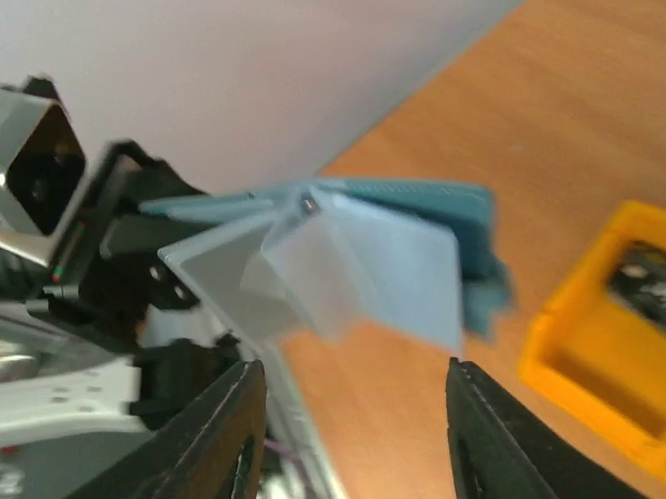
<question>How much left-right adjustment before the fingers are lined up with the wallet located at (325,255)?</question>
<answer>0.5 inches left</answer>
